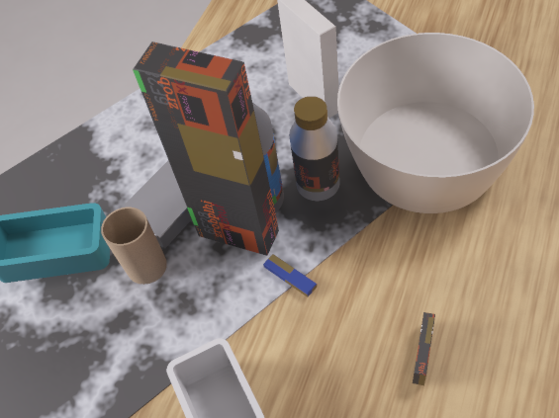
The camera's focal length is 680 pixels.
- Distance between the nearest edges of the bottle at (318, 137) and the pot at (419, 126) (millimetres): 6 millimetres
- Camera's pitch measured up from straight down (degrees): 35°
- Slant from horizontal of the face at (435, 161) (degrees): 0°
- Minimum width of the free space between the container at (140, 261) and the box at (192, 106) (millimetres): 38 millimetres
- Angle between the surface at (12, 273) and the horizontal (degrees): 90°
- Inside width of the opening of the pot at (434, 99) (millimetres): 181 millimetres
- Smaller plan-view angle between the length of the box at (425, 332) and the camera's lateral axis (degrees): 75°
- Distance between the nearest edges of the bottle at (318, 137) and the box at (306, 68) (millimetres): 64 millimetres
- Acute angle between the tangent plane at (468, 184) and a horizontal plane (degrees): 80°
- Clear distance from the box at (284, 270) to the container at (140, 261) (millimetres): 95 millimetres
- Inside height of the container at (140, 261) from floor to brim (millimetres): 68 millimetres
